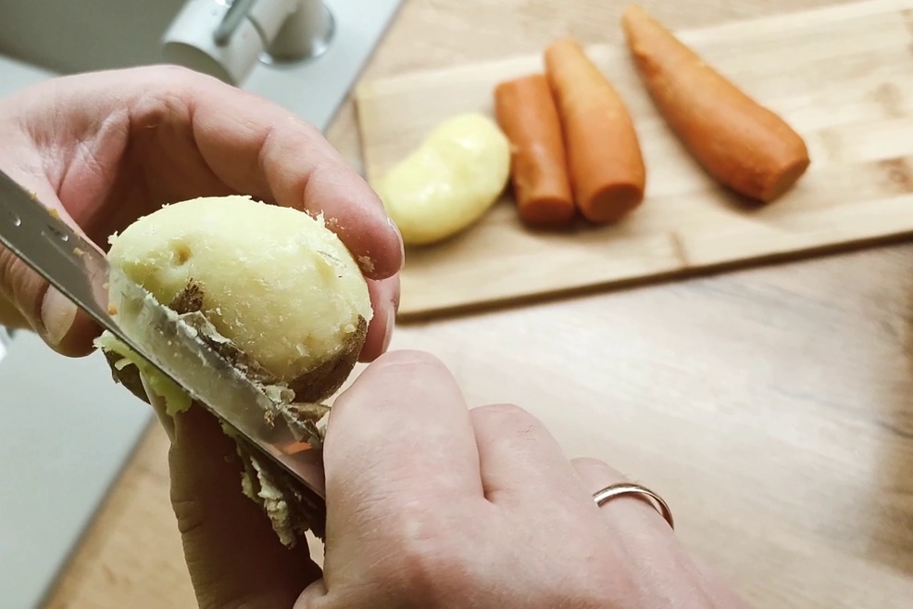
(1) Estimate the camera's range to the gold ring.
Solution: 31.1 cm
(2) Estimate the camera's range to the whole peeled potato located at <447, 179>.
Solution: 44.8 cm
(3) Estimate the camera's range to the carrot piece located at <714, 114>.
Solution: 45.2 cm
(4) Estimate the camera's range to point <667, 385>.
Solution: 41.4 cm
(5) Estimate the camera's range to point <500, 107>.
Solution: 48.7 cm
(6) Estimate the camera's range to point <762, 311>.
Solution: 42.6 cm
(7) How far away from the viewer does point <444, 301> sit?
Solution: 43.7 cm
